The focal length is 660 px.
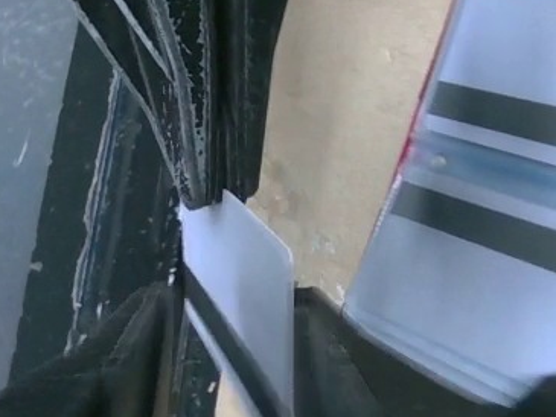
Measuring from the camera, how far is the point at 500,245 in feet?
0.724

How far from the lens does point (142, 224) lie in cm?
33.6

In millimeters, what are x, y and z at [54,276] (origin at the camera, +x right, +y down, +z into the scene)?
(-126, 38, 367)

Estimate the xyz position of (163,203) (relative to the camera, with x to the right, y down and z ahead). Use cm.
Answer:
(-5.8, -0.3, 33.0)

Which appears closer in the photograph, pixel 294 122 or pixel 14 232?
pixel 294 122

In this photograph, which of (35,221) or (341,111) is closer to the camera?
(341,111)

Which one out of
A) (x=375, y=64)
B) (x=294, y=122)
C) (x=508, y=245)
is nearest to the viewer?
(x=508, y=245)

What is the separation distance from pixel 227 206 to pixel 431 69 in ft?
0.406

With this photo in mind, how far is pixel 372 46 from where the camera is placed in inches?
10.87

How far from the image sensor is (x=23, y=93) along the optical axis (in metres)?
0.413

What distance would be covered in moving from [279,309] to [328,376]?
32 millimetres

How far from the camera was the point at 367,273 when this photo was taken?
0.818ft

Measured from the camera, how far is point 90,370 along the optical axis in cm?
9.2

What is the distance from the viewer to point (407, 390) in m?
0.087

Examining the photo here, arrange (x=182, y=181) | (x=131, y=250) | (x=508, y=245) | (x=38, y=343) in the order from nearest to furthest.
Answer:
(x=182, y=181), (x=508, y=245), (x=131, y=250), (x=38, y=343)

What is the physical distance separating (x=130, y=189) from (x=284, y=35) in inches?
4.48

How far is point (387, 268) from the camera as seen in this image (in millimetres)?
245

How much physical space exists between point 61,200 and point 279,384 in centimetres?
26.7

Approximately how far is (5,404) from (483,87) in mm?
198

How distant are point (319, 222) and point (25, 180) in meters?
0.211

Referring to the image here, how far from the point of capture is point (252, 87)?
0.152 m

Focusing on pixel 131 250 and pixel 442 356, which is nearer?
pixel 442 356

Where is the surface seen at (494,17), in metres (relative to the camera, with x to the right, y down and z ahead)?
(0.077, -0.068, 0.236)
